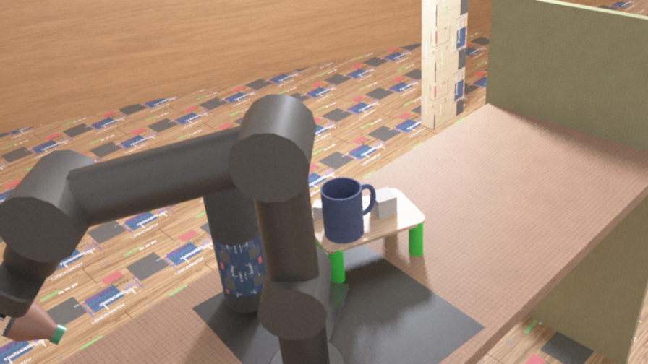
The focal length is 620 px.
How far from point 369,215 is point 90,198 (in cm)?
61.2

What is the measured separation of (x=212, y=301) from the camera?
1149mm

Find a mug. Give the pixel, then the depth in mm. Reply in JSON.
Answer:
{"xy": [344, 211], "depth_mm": 1096}

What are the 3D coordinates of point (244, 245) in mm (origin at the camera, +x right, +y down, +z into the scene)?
(-134, 107, 1039)

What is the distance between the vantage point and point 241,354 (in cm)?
103.6

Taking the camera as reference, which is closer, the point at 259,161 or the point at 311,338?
the point at 259,161

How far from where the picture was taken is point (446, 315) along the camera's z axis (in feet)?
3.523

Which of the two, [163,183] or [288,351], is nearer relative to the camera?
[163,183]

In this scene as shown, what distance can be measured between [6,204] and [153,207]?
0.514ft

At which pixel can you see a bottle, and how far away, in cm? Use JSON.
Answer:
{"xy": [236, 248], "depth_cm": 103.8}

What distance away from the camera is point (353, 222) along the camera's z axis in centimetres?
111.4

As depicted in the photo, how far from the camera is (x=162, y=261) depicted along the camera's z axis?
237.7cm

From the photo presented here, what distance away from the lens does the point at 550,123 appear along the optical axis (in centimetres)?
161.8

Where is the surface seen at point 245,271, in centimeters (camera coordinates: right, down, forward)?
(-13.5, 15.3, 106.7)

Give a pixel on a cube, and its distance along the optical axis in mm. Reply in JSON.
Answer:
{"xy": [385, 204], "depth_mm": 1175}

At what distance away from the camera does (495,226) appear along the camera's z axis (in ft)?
4.176

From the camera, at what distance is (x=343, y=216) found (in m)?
1.102

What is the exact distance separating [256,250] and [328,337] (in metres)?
0.190

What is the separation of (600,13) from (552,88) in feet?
0.749

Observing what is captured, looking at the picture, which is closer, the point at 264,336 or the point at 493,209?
the point at 264,336
